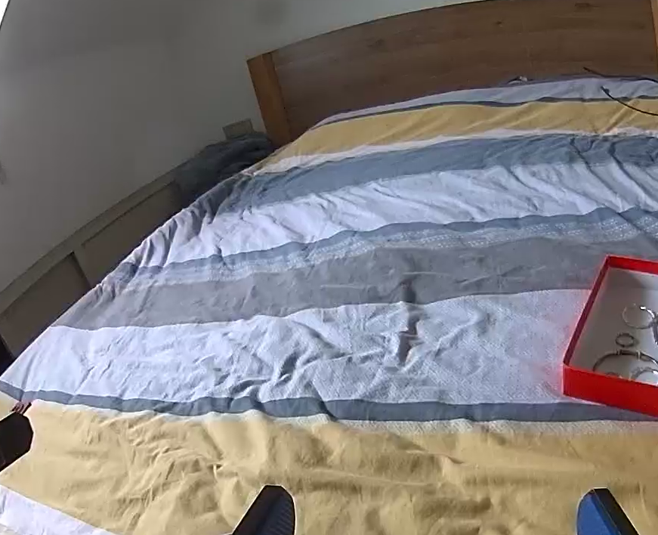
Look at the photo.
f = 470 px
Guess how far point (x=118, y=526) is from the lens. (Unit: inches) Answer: 15.5
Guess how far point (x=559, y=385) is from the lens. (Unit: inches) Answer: 14.8
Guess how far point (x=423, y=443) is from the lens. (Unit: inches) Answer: 14.6
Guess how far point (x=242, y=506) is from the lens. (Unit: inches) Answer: 14.5
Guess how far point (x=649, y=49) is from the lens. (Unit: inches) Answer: 55.2
